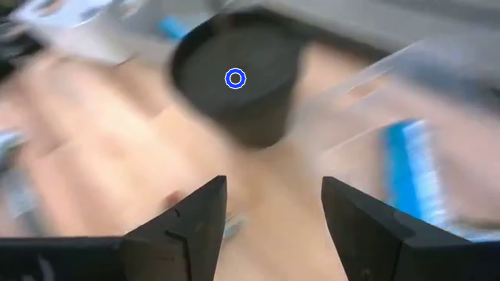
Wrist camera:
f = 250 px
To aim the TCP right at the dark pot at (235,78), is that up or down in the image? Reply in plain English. The gripper, to aim squarely at the dark pot at (235,78), must move in the image up.
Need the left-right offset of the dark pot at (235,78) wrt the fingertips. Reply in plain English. Laterally, the dark pot at (235,78) lies away from the gripper tips by 24mm left.
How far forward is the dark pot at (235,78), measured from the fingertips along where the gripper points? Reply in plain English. The approach-axis offset between the TCP and the dark pot at (235,78) is 129mm.
